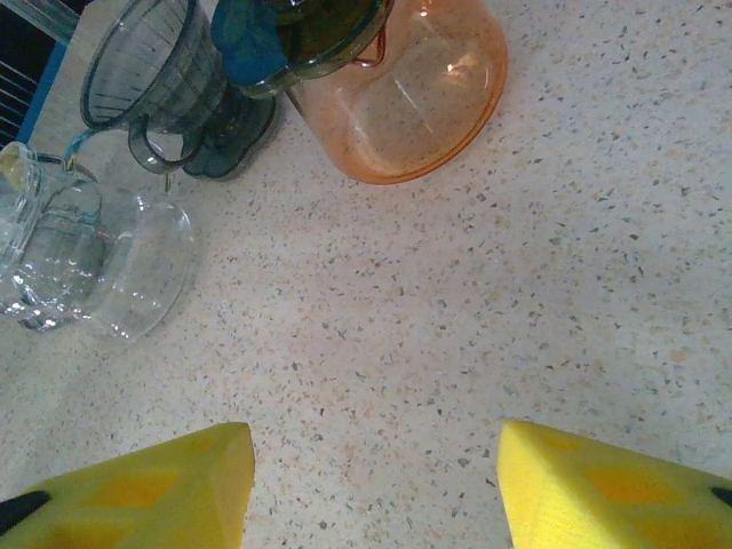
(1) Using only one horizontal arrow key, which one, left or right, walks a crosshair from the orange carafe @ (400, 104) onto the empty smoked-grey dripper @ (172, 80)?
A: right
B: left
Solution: B
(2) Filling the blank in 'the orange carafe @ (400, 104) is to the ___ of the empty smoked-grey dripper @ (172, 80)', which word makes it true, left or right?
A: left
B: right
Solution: B
